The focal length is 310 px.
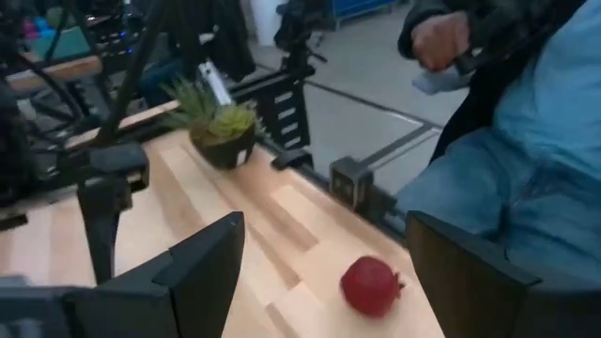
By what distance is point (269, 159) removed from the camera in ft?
1.571

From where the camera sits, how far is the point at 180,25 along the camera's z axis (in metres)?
0.555

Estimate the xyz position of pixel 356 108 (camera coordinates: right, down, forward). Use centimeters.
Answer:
(44.2, -52.1, 249.8)

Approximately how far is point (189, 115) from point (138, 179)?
0.242 m

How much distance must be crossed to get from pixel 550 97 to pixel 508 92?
7.7 cm

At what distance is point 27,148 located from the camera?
7.37 inches

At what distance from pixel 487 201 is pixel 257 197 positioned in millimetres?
399

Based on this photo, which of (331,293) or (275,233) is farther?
(275,233)

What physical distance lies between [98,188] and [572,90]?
1.961ft

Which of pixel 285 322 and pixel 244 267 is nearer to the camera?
pixel 285 322

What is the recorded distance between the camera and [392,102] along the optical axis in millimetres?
2471

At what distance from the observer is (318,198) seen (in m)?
0.385

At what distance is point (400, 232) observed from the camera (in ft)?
1.049

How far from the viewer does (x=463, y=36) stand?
419 millimetres

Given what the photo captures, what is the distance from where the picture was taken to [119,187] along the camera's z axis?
0.197 m

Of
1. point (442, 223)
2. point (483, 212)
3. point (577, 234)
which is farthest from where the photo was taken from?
point (483, 212)

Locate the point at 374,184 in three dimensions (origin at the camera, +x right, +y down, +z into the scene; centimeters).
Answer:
(7.7, 1.3, 32.5)

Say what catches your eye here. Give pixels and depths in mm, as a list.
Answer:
- person [526, 178]: 503 mm
